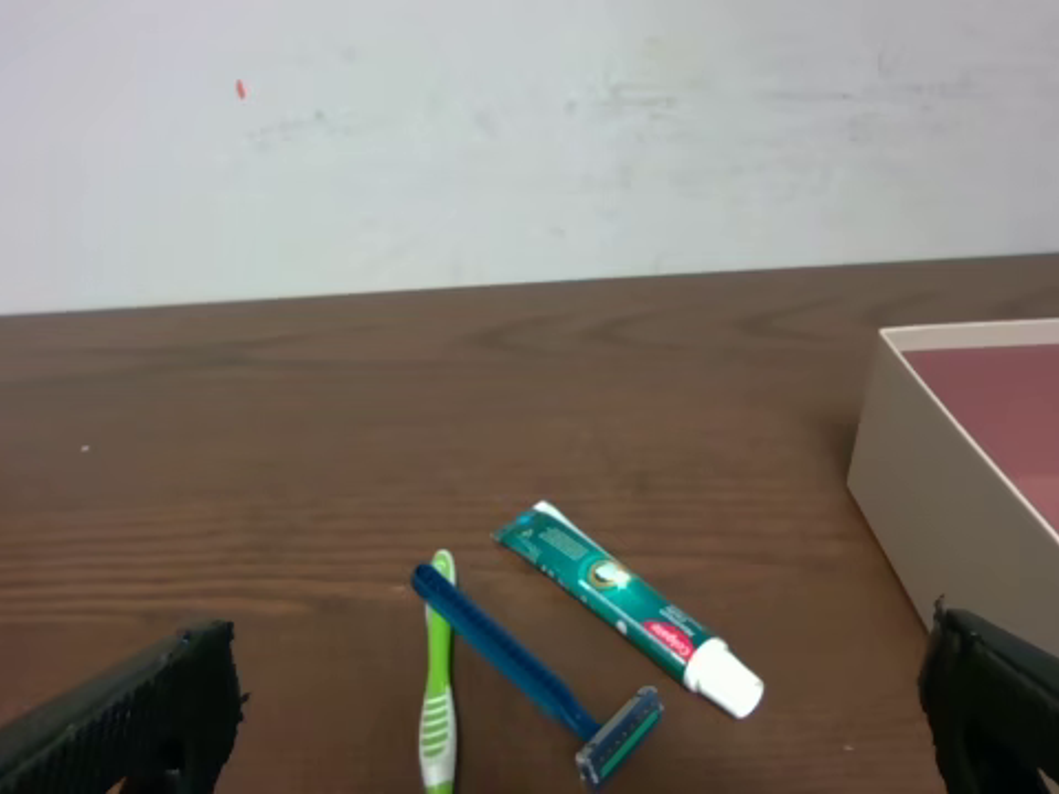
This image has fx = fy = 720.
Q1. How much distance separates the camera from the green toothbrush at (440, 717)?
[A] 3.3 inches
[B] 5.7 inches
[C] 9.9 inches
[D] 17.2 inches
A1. [C] 9.9 inches

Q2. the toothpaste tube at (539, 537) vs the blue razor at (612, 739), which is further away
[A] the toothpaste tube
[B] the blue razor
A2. [A] the toothpaste tube

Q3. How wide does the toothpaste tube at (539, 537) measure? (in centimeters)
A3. 2.1 centimeters

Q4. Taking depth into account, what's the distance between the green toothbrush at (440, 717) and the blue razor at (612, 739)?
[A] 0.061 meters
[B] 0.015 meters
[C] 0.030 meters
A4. [A] 0.061 meters

